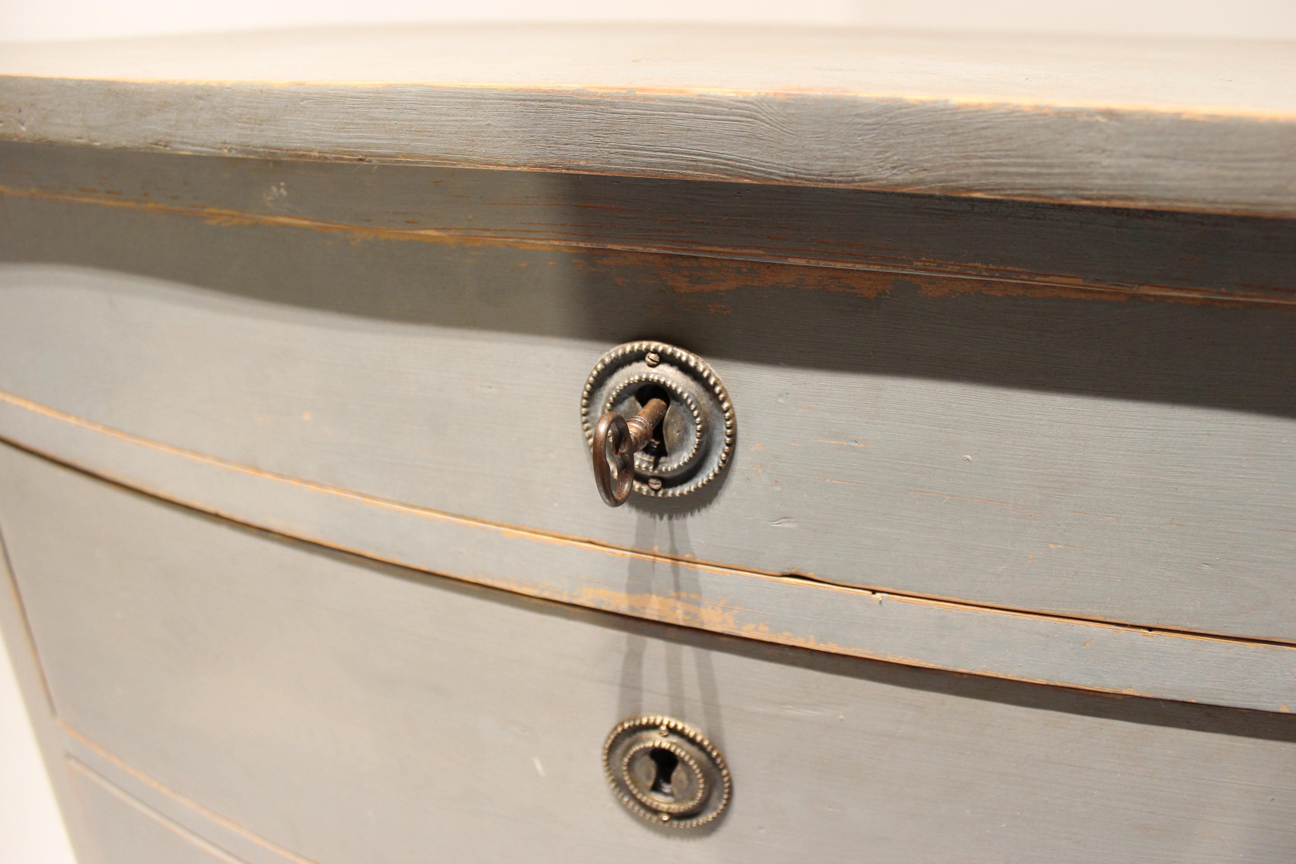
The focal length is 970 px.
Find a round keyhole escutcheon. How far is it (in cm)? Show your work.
Position in the image: (682, 421)
Opposite edges: (612, 349), (716, 476)
Size in pixels = √((716 − 612)² + (476 − 349)²) = 164 px
Physical size ≈ 4.8 cm
Depth = focal length × physical size / size in pixels = 970 × 4.8 / 164 = 28.4 cm
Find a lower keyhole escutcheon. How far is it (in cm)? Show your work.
Position in the image: (666, 771)
Opposite edges: (608, 736), (725, 806)
Size in pixels = √((725 − 608)² + (806 − 736)²) = 136 px
Physical size ≈ 4.7 cm
Depth = focal length × physical size / size in pixels = 970 × 4.7 / 136 = 33.5 cm
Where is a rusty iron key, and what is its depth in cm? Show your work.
Position in the image: (622, 450)
Opposite edges: (603, 500), (649, 399)
Size in pixels = √((649 − 603)² + (500 − 399)²) = 111 px
Physical size ≈ 3.1 cm
Depth = focal length × physical size / size in pixels = 970 × 3.1 / 111 = 27.1 cm
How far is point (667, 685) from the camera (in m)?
0.329
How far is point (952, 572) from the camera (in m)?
0.284
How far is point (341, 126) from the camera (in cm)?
26.9
